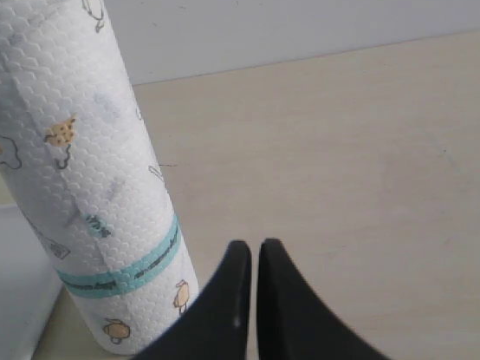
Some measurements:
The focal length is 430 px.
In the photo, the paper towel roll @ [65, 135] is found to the left of the gripper.
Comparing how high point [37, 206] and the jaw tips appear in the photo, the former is higher.
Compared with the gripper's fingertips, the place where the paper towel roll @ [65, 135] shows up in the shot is higher.
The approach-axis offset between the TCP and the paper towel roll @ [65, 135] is 10.0 cm.
